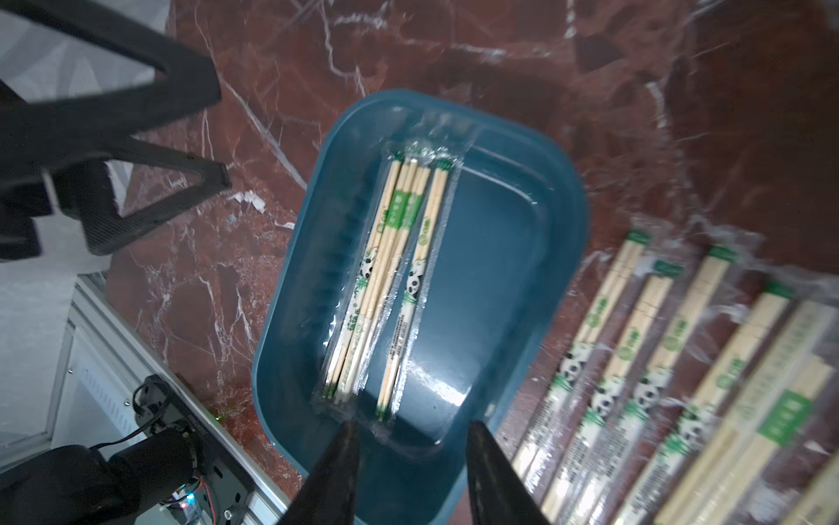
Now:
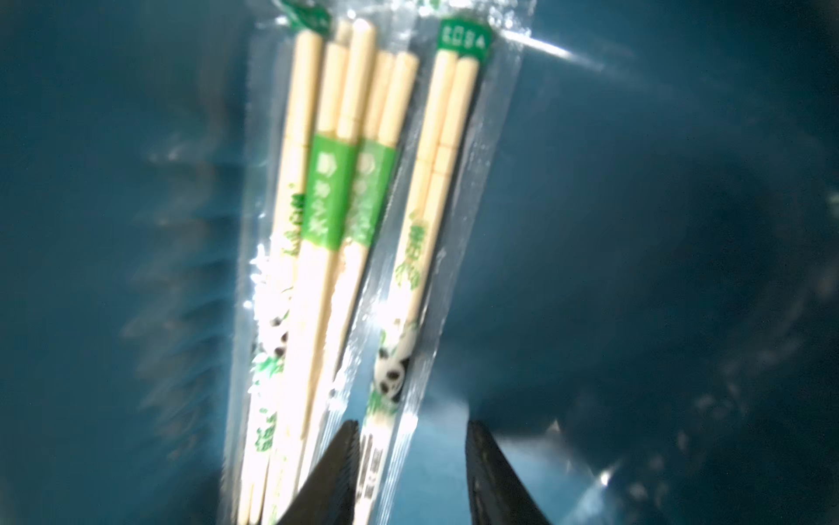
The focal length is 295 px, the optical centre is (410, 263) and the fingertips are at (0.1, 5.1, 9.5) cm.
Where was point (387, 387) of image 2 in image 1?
[411, 289]
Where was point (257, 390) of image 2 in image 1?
[354, 294]
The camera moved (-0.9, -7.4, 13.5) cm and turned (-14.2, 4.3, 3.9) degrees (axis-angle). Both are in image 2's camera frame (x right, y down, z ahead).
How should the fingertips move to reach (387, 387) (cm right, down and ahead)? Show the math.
In image 1: (411, 289)
Lens distortion: small
Corrected for the turn = (411, 289) rotated by (14.2, -4.3, -3.9) degrees = (388, 216)
Shift in y = 216 - 387 = -171 px
Pixels from centre = 216 - 263 = -47 px
Depth = (focal length * move down - pixels from centre * move ahead) / shift = (295 * (-7.4) - (-47) * 13.5) / (-171) = (-2183 - (-634.5)) / (-171) = -1548.5 / (-171) = 9.1 cm
Right of the camera ~ -0.7 cm
Down from the camera ~ 3.6 cm
From the fingertips = (right, down, depth) - fingertips = (-0.7, 3.6, 9.1) - (0.1, 5.1, 9.5) = (-0.8, -1.5, -0.4) cm
Is that point where the fingertips would close? maybe
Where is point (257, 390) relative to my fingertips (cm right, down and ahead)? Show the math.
In image 1: (354, 294)
Lens distortion: small
Corrected for the turn = (354, 294) rotated by (14.2, -4.3, -3.9) degrees = (330, 225)
Shift in y = 225 - 390 = -165 px
Pixels from centre = 225 - 263 = -38 px
Depth = (focal length * move down - pixels from centre * move ahead) / shift = (295 * (-7.4) - (-38) * 13.5) / (-165) = (-2183 - (-513)) / (-165) = -1670 / (-165) = 10.1 cm
Right of the camera ~ -5.3 cm
Down from the camera ~ 4.0 cm
From the fingertips = (right, down, depth) - fingertips = (-5.3, 4.0, 10.1) - (0.1, 5.1, 9.5) = (-5.4, -1.1, 0.6) cm
Is that point where the fingertips would close? no
